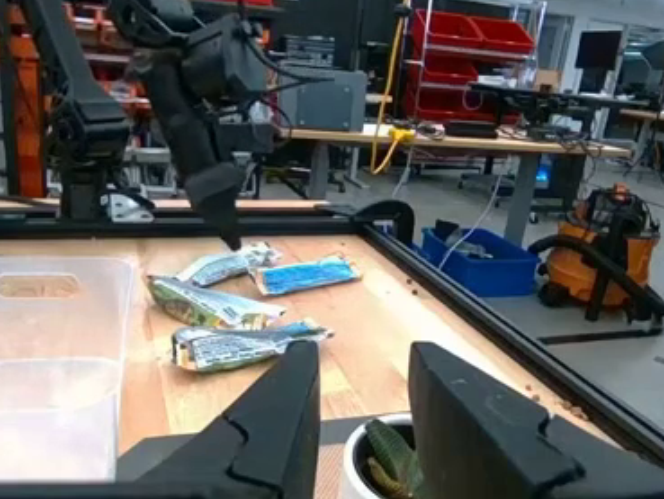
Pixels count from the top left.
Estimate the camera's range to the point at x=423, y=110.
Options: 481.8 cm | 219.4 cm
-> 481.8 cm
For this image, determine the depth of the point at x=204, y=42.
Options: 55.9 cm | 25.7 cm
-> 55.9 cm
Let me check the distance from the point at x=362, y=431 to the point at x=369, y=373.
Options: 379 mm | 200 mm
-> 200 mm
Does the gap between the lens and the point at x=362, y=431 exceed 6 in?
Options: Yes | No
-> Yes
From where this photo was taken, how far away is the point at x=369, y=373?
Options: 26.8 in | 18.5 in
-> 18.5 in
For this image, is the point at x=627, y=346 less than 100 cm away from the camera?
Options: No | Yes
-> No
